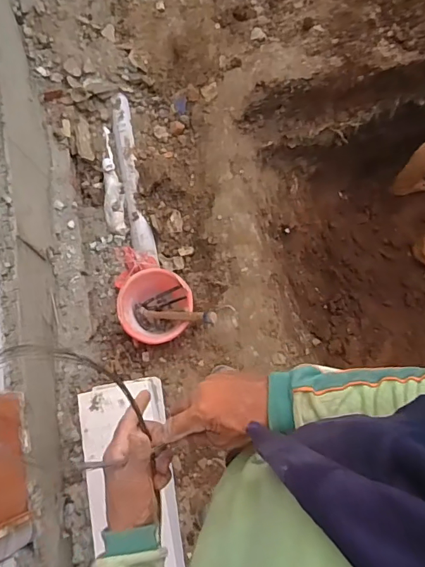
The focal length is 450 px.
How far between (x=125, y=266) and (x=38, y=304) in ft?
1.173

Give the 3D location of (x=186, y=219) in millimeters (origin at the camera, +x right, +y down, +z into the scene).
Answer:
(-97, -244, 1704)

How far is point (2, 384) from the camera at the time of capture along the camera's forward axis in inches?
43.11

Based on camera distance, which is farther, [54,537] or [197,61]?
[197,61]

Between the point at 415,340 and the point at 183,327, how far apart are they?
126.7 centimetres

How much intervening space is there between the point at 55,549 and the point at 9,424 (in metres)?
0.359

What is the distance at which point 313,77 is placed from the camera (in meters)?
1.753

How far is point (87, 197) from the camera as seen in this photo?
5.730 feet

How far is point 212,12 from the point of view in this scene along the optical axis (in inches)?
70.62

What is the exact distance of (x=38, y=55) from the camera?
5.706 ft

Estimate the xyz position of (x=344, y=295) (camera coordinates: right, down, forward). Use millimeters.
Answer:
(592, 55, 2008)

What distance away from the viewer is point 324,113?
72.53 inches

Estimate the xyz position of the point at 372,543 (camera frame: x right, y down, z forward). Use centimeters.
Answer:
(7.5, 12.2, 21.2)

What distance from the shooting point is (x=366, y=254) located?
212.7cm

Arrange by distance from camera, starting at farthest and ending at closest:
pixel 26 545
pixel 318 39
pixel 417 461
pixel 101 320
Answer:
pixel 318 39, pixel 101 320, pixel 26 545, pixel 417 461

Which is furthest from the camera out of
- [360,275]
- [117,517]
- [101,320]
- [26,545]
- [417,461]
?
[360,275]

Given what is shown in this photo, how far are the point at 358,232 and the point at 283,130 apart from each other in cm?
63.2

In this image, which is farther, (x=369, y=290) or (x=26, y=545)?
(x=369, y=290)

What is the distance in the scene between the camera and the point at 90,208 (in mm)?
1733

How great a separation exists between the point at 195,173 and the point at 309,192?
64.7 centimetres

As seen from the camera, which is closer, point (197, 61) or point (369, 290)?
point (197, 61)

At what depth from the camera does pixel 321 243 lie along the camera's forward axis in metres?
2.032

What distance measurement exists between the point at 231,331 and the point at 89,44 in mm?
1269
